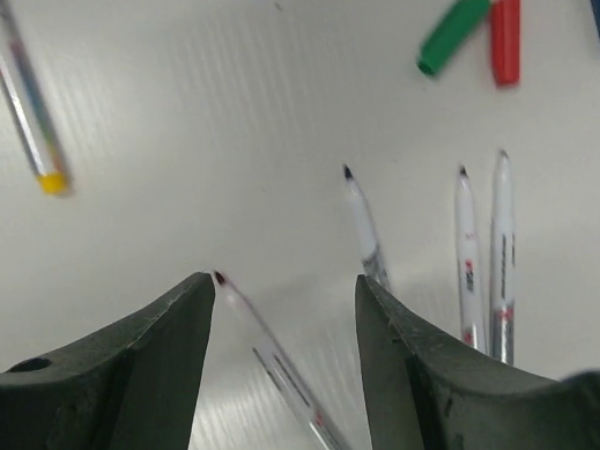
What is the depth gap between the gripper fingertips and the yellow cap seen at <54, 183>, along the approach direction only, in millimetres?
54 mm or so.

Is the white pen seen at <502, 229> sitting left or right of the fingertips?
Right.

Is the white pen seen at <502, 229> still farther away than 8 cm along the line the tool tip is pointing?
No.

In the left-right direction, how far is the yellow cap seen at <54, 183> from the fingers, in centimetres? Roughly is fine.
Around 11 cm to the left.

